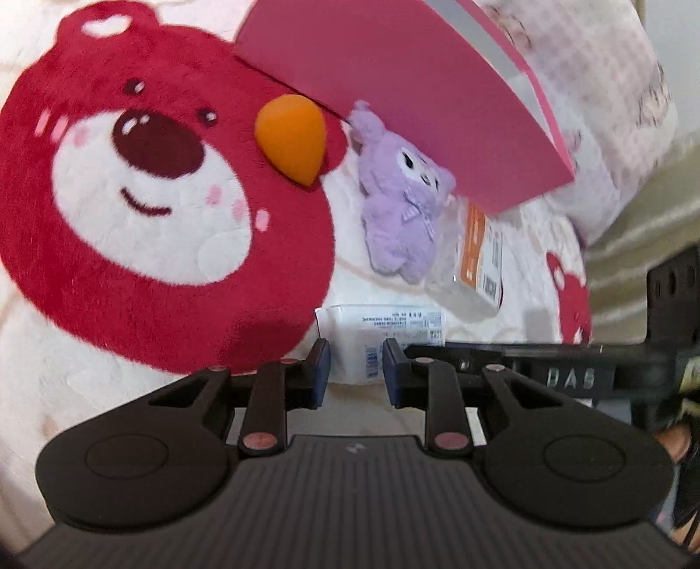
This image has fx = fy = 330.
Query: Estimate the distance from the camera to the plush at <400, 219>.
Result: around 19.4cm
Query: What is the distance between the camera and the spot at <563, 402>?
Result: around 6.8cm
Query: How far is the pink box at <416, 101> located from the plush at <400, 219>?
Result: around 8.8cm
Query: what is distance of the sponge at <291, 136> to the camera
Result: around 16.2cm
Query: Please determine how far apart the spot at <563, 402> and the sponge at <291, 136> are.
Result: around 16.7cm
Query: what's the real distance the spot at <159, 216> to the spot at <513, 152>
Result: around 24.6cm
